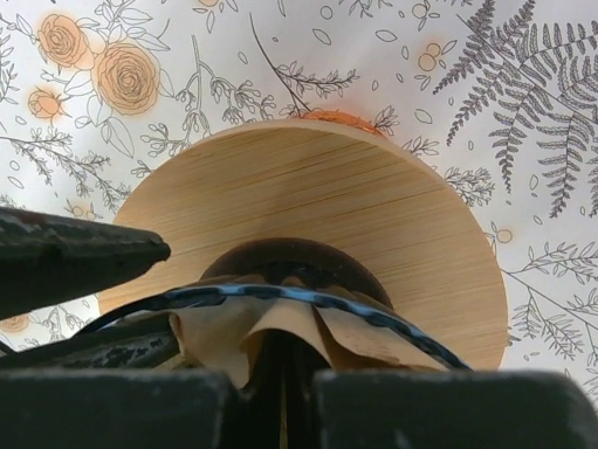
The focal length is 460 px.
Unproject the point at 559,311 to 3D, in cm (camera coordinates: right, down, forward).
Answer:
(15.6, 5.2, 27.4)

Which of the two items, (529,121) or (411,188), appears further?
(529,121)

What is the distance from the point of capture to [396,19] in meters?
0.228

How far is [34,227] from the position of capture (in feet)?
0.206

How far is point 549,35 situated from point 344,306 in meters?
0.198

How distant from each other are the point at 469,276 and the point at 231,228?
6.7cm

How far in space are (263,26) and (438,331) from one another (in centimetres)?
17.7

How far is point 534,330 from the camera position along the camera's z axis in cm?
28.1

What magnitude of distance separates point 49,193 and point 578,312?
1.097 ft

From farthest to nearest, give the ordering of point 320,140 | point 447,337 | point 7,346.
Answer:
point 7,346
point 447,337
point 320,140

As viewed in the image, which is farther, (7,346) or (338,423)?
(7,346)

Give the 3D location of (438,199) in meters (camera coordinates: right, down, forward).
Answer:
(0.035, -0.006, 0.117)

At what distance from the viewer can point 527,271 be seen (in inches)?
10.54

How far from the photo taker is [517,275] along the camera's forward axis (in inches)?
10.60

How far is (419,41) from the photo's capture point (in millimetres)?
230

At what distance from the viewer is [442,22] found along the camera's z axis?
0.226 m

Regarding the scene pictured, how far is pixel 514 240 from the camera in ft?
0.859
